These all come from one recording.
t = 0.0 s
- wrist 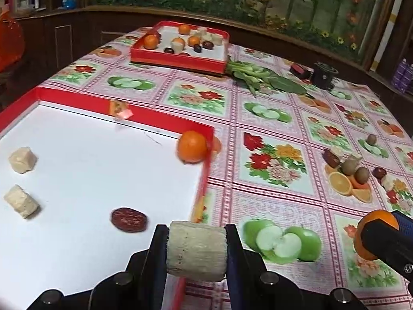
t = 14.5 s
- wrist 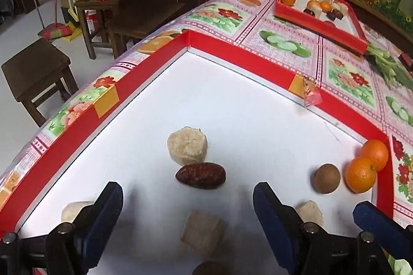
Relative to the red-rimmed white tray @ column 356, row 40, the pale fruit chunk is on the left in the image.
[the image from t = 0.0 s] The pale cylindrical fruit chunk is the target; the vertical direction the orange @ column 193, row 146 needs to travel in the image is down.
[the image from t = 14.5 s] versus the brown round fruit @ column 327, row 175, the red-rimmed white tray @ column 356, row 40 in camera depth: farther
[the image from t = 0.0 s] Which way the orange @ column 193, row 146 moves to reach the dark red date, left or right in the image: left.
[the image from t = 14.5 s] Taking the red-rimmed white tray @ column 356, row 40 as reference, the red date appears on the left side in the photo.
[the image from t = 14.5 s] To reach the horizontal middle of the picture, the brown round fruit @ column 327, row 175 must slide left.
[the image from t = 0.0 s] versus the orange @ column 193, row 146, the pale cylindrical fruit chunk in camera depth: closer
